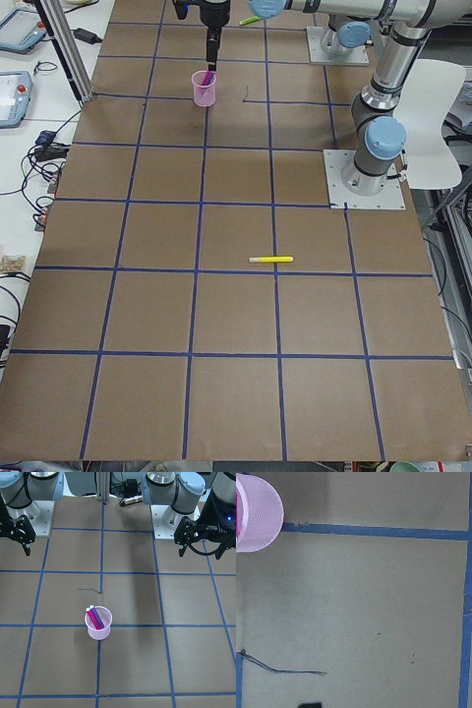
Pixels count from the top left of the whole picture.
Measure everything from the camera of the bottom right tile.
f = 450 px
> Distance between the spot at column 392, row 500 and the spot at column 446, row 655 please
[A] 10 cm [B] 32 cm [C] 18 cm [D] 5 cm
C
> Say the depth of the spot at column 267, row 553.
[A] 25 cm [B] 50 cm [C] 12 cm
B
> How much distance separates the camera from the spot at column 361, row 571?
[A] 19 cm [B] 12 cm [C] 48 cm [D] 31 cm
C
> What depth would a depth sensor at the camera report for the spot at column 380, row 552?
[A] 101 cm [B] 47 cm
B
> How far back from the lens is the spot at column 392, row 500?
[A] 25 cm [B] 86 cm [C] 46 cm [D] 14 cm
C
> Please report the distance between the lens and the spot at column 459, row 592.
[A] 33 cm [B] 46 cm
B
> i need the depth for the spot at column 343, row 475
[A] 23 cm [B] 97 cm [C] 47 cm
C
